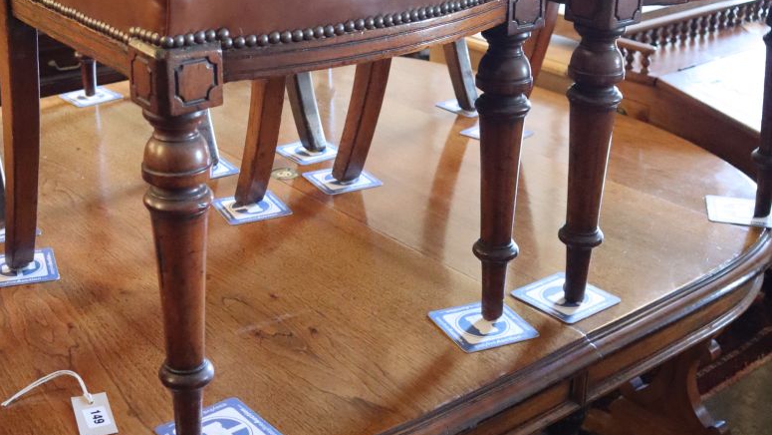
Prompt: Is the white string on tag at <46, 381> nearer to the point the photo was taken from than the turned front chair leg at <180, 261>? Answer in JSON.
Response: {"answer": false}

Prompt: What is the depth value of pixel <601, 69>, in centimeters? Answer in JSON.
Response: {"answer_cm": 165.4}

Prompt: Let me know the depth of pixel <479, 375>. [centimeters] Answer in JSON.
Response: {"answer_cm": 167.4}

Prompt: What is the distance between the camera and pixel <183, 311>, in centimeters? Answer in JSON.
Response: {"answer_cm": 143.1}

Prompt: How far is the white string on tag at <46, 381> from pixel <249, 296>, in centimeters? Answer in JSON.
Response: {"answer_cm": 30.2}

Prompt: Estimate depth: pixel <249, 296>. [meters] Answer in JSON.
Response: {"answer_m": 1.869}

